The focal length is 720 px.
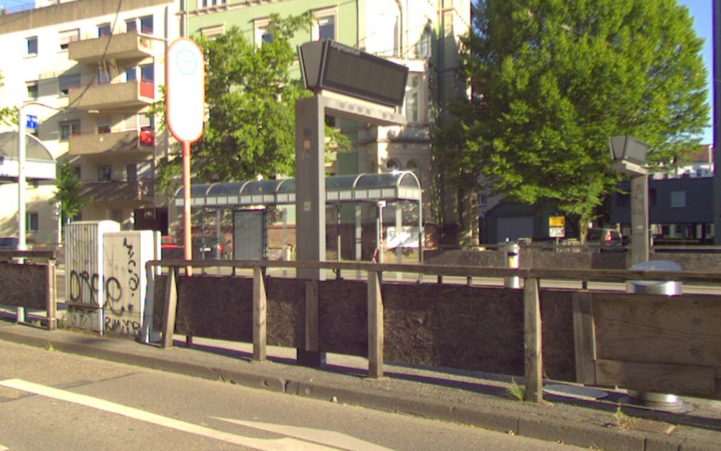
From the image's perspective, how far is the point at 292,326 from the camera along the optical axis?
7.12 m

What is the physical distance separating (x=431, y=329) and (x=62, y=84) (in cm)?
4227

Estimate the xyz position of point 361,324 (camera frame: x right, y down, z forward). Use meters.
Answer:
(-0.01, 0.88, 6.67)

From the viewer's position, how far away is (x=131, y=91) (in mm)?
39045

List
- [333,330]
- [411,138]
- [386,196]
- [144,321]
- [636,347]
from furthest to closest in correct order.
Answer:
1. [411,138]
2. [386,196]
3. [144,321]
4. [333,330]
5. [636,347]

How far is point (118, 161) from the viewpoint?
1618 inches

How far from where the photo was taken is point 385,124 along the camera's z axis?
333 inches

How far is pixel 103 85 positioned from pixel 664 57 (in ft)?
93.5

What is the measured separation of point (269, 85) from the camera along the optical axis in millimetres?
32982

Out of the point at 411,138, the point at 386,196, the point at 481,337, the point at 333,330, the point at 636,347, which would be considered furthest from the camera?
the point at 411,138

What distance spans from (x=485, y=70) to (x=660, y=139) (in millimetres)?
8009

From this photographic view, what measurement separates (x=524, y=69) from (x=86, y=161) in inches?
1014

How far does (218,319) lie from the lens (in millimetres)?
7705

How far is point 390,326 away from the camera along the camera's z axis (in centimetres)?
652

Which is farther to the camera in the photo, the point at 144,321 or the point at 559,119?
the point at 559,119

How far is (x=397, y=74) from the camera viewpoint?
826cm

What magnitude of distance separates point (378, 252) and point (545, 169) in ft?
42.4

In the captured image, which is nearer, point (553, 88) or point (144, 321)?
point (144, 321)

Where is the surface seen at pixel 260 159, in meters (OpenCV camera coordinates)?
(-4.93, -3.17, 34.88)

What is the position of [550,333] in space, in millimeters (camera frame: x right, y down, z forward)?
(1411, 792, 5670)

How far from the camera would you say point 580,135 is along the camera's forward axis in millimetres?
30241

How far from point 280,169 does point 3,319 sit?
2012cm

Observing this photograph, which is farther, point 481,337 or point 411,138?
point 411,138
